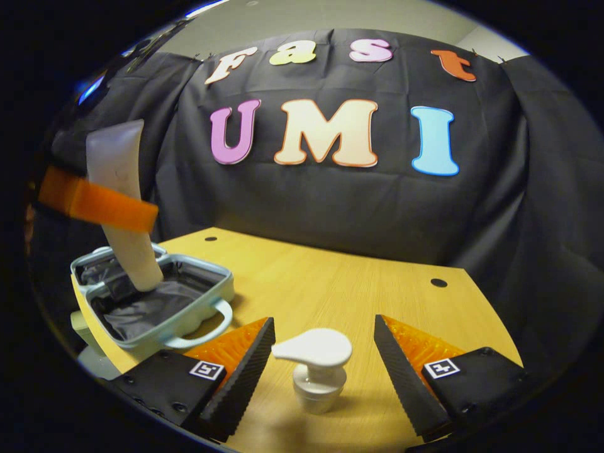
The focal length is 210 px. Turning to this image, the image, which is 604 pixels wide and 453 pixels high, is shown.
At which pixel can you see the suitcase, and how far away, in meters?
(200, 302), 0.314 meters

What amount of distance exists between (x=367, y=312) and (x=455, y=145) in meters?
0.727

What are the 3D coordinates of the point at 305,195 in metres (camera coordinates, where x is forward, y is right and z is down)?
(0.772, 0.012, -0.136)

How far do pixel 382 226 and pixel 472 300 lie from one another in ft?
1.441

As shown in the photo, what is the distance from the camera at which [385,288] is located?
0.509 meters

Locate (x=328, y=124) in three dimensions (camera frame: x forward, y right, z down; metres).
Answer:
(0.681, 0.091, -0.444)

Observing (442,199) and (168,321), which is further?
(442,199)

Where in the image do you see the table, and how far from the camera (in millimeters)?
(333, 289), 510 millimeters

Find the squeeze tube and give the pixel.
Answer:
(118,158)

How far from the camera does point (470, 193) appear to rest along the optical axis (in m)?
0.547

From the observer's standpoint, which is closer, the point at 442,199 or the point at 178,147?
the point at 442,199

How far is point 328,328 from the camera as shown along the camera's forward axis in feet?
1.188

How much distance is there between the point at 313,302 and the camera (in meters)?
0.452

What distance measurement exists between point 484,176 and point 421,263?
18.85 inches

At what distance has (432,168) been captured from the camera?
591mm

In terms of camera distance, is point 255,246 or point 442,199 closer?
point 442,199

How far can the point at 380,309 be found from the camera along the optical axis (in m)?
0.418

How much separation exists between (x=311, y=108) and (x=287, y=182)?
36.2 centimetres

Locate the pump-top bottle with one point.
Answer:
(317, 365)

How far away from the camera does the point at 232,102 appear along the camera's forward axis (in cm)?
77.4

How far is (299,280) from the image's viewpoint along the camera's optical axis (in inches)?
21.70
